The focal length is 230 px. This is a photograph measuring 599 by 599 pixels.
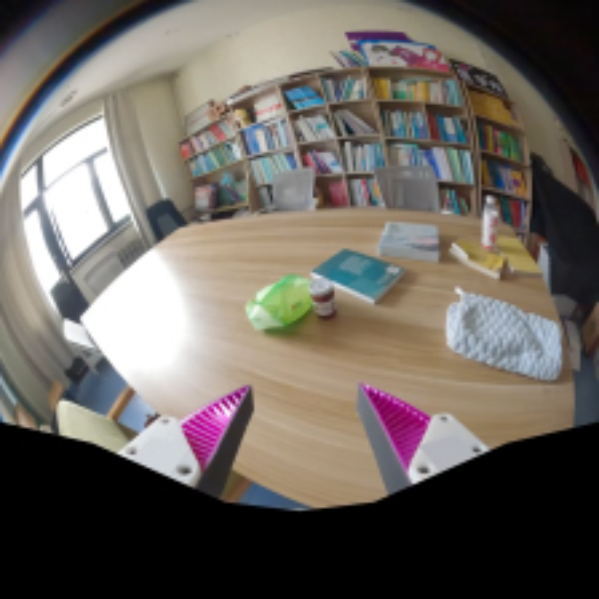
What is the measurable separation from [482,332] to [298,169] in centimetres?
208.5

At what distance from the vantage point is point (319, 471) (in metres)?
0.303

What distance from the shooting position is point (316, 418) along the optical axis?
0.386 meters

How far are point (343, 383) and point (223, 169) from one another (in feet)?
9.356

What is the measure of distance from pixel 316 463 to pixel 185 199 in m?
3.162

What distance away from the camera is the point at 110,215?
1746 millimetres

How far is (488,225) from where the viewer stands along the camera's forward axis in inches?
22.57

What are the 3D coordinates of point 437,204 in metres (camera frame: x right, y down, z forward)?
(0.951, -0.654, 1.318)

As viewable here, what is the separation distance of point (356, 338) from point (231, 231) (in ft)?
3.630

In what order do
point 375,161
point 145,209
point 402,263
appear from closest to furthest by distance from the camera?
point 402,263 < point 375,161 < point 145,209

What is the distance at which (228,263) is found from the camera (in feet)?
3.215

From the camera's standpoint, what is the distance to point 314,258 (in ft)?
2.761

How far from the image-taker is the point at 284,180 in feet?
6.744

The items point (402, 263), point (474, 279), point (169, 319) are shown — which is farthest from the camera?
point (169, 319)

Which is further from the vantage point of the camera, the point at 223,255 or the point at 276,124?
the point at 276,124

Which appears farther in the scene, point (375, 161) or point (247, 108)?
point (247, 108)

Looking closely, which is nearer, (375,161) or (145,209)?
(375,161)

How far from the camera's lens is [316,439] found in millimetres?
353

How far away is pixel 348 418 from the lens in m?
0.372

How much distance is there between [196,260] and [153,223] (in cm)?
161.8

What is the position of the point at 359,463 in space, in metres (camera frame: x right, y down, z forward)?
(0.097, 0.268, 0.300)

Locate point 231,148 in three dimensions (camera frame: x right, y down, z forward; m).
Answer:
(-0.779, -1.711, 2.171)

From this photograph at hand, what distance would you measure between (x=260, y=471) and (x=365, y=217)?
107.7 cm
